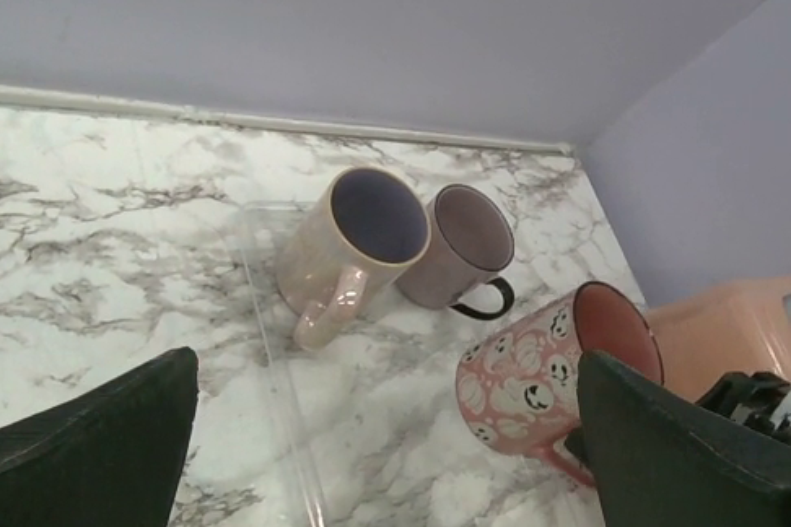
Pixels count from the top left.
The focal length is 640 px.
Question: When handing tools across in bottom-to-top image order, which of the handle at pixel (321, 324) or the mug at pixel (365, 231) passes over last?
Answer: the mug

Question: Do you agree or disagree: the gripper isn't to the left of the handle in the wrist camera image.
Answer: agree

